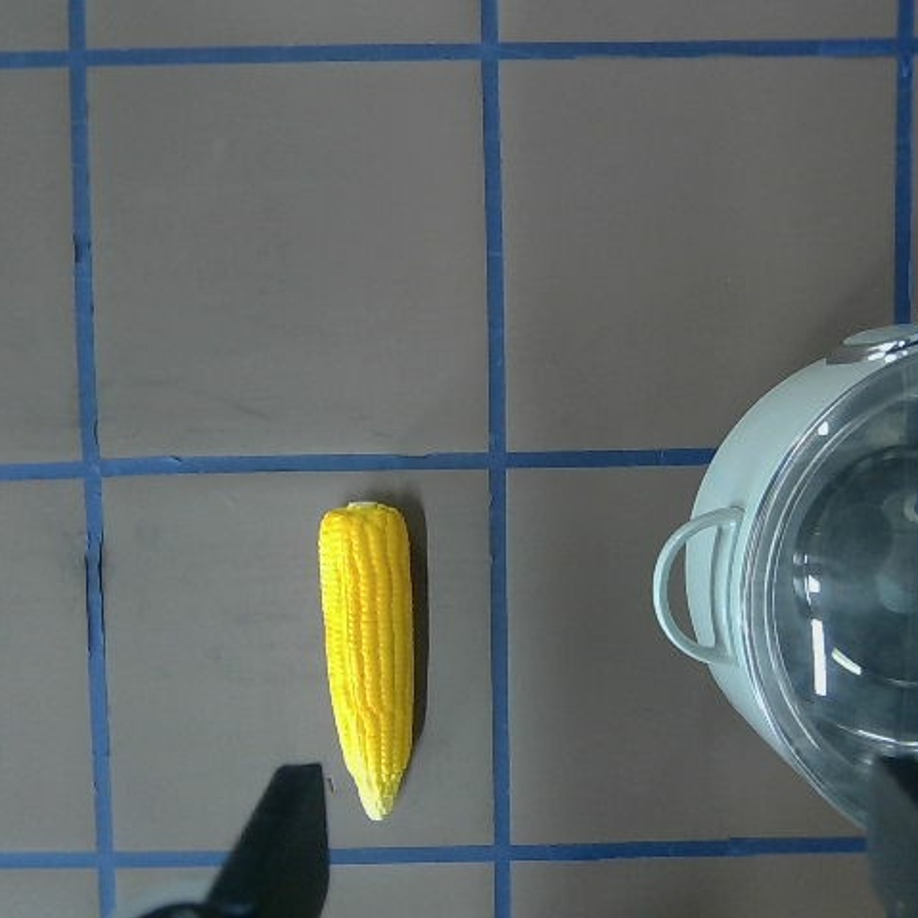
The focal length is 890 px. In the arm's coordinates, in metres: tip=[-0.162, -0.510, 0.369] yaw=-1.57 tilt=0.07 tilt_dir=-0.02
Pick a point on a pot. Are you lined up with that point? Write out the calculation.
Pot: pixel (905, 535)
Spot straight below the gripper: (541, 539)
Gap right in the picture ≈ 0.188 m
Gap up in the picture ≈ 0.008 m
Picture right, in the arm's axes = (cos(yaw), sin(yaw)) = (cos(-1.57), sin(-1.57)) = (0.001, -1.000)
Picture up, in the arm's axes = (-sin(yaw), cos(yaw)) = (1.000, 0.001)
Move = gap right · picture right + gap up · picture up = 0.188 · (0.001, -1.000) + 0.008 · (1.000, 0.001) = (0.008, -0.188) m
New position = tip + move = (-0.162, -0.510) + (0.008, -0.188) = (-0.154, -0.698) m
Length of the move = √(0.008² + (-0.188)²) = 0.188 m
Lined up (within 0.02 m)? 0.188 ≥ 0.02, so no
